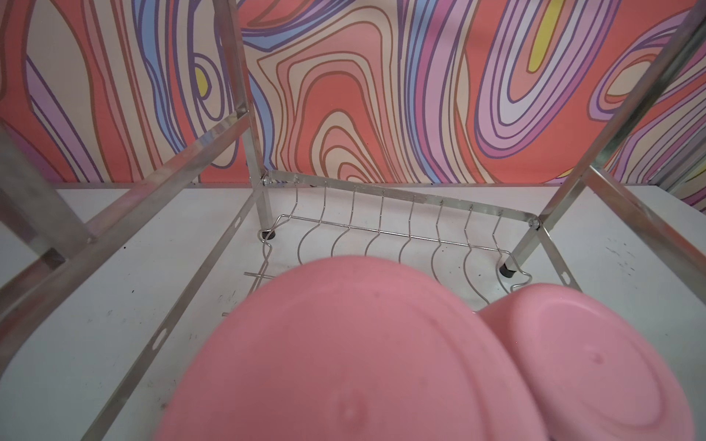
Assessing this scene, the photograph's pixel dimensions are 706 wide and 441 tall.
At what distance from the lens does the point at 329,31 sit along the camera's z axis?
0.314m

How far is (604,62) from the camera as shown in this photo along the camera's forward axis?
393 mm

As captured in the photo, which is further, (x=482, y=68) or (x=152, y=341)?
(x=482, y=68)

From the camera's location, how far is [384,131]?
1.327 feet

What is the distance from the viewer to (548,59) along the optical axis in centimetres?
37.8

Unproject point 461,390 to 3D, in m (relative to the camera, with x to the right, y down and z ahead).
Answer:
(0.018, 0.027, 0.040)

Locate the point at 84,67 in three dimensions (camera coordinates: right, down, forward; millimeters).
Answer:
(-324, -167, 295)

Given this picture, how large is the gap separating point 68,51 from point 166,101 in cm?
9.6

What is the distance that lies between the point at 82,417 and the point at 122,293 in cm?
9.8

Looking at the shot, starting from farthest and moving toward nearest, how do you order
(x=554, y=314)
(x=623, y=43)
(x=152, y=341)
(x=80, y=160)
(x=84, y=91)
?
(x=623, y=43) → (x=80, y=160) → (x=84, y=91) → (x=152, y=341) → (x=554, y=314)

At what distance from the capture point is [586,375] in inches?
3.34

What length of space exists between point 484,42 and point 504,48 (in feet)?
0.114

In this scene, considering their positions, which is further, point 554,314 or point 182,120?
point 182,120

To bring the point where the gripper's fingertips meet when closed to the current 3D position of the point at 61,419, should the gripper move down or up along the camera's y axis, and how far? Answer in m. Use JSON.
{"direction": "down", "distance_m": 0.086}

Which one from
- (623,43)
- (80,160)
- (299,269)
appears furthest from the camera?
(623,43)

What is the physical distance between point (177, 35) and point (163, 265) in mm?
252

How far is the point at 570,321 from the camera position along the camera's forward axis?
98 millimetres

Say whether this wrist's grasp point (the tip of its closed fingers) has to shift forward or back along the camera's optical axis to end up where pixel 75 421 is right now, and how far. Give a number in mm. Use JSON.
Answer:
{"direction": "forward", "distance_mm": 83}

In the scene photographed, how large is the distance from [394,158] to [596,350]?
14.78 inches

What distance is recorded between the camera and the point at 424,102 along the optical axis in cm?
38.8

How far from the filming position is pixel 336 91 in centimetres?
35.7

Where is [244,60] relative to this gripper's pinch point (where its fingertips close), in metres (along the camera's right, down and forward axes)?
(-0.089, -0.169, 0.105)

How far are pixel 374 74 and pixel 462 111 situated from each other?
16.1 cm

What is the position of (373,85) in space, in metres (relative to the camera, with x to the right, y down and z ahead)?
(0.026, -0.180, 0.360)

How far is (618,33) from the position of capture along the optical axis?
0.370 metres

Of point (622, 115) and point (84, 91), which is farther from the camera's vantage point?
point (84, 91)

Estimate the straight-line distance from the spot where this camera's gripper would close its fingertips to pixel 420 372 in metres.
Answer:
0.061
